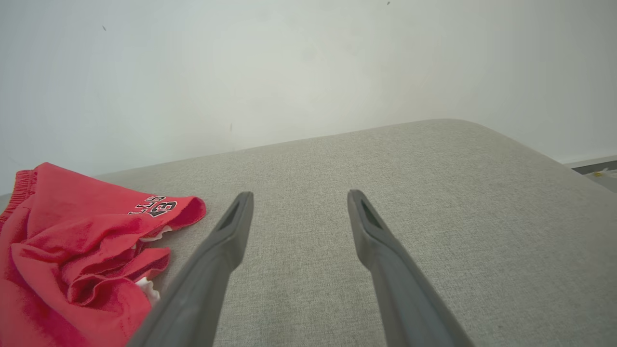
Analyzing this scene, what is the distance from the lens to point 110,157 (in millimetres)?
578

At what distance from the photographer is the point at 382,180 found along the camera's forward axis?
27.7cm

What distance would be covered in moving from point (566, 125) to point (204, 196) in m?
0.919

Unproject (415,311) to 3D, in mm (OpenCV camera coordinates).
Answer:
(28, 31, 62)

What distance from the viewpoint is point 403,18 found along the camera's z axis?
476mm

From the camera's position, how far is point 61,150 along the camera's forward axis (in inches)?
21.94

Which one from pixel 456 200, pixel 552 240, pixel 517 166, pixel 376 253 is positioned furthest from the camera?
pixel 517 166

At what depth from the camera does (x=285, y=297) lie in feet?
0.574

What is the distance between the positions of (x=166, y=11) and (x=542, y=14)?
79.1 cm

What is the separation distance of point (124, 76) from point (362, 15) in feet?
1.694

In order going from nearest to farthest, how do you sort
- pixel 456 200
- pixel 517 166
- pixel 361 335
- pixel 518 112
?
pixel 361 335, pixel 456 200, pixel 517 166, pixel 518 112

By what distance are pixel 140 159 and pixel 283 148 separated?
1.398ft

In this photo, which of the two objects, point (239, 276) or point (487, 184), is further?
point (487, 184)

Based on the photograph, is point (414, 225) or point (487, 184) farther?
point (487, 184)

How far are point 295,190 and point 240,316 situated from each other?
14.9cm

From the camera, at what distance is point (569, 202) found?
0.724 feet

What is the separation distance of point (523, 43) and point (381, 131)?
431mm

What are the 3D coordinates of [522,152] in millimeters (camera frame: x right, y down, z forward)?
(286, -54, 310)

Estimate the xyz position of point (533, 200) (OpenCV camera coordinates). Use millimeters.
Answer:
(222, 9, 228)

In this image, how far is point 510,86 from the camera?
0.560 meters

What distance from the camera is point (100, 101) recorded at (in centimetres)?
51.0

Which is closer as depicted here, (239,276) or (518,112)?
(239,276)

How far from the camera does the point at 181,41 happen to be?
46.7 centimetres
